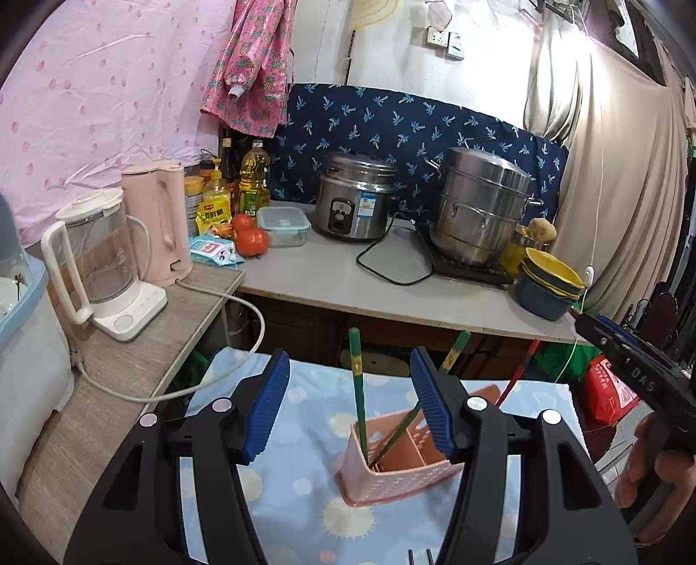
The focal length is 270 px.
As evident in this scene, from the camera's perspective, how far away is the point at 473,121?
81.5 cm

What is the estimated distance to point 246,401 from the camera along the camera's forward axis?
79 millimetres

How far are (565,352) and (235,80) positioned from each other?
1.461 m

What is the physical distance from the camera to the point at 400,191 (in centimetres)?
103.9

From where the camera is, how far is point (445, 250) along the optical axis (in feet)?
2.509

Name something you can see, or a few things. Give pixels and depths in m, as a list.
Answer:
- pink utensil basket (391, 474): 0.182 m

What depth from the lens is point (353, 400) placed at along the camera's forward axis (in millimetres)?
402

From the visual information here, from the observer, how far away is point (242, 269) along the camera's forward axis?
0.620 metres

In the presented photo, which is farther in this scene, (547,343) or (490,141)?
(490,141)

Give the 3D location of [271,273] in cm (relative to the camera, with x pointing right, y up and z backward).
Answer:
(-18.5, 2.1, -62.6)

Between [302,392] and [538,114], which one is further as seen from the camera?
[538,114]

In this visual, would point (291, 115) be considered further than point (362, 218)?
Yes

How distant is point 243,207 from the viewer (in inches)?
32.28

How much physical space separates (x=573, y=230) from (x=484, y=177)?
2.016 feet

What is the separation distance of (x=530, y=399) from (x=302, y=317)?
0.622 metres

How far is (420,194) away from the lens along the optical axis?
1036 mm

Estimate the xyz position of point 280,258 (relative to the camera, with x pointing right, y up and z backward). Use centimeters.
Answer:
(-17.9, 6.1, -69.0)

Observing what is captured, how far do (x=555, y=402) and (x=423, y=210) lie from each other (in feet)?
2.935
